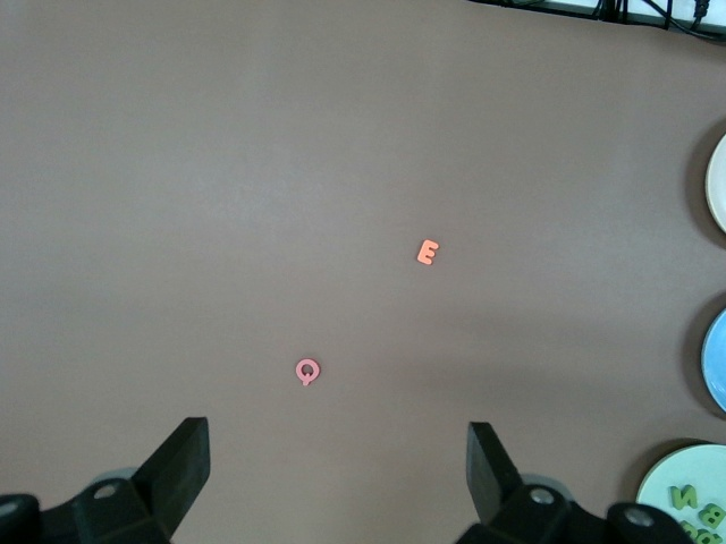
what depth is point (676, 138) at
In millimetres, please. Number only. 599
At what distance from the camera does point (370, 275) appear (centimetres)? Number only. 62.6
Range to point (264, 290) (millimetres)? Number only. 634
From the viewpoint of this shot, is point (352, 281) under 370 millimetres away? no
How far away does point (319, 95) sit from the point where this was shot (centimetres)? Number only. 61.4
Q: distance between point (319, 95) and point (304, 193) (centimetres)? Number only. 13.7
